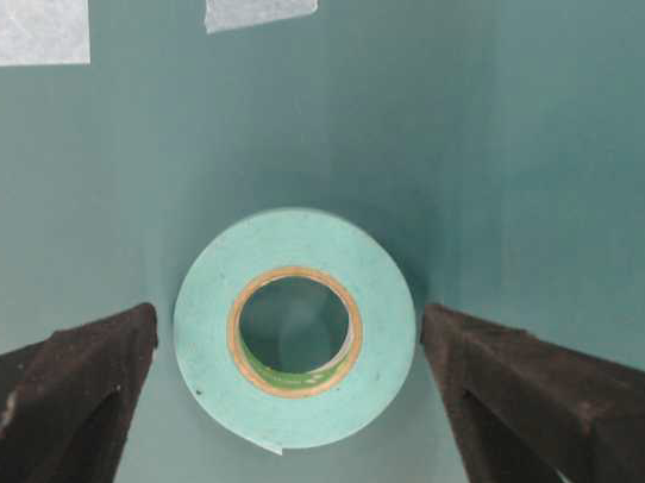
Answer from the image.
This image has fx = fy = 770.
Query: Tell me how wide the tape at [276, 409] is.
a) 5.3 centimeters
b) 3.0 centimeters
Result: a
